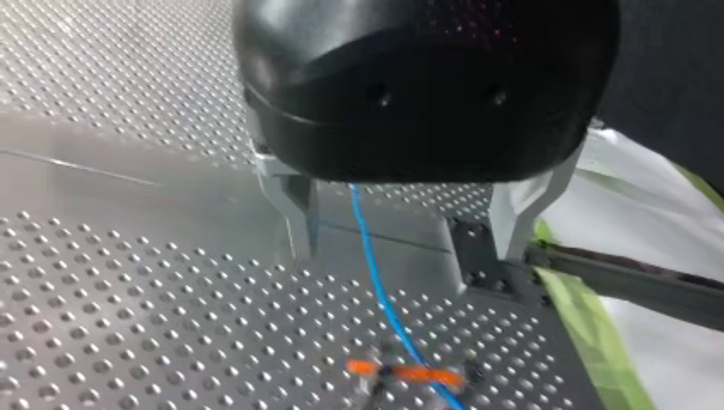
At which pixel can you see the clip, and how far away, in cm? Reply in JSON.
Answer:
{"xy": [407, 374], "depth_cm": 35.4}

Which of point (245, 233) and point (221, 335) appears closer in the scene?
point (221, 335)

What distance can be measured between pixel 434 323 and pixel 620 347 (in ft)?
0.57

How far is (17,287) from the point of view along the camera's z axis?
31.7 cm

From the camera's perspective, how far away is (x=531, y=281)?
0.49 metres

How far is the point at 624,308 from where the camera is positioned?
1.597 ft

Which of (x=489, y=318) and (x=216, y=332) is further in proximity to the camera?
(x=489, y=318)

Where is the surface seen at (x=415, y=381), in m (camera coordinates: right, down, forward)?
(0.032, 0.109, 0.352)

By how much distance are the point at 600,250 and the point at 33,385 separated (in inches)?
21.05

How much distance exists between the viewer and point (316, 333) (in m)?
0.36

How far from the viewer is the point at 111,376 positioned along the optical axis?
291mm

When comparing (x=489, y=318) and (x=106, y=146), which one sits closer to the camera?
(x=489, y=318)

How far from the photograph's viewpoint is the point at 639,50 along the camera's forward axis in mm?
1004

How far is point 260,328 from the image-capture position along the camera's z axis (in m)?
0.35

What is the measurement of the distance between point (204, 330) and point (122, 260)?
0.08m

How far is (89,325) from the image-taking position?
31.2cm

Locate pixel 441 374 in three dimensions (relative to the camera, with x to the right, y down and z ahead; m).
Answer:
(0.051, 0.108, 0.364)

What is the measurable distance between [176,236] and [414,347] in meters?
0.20
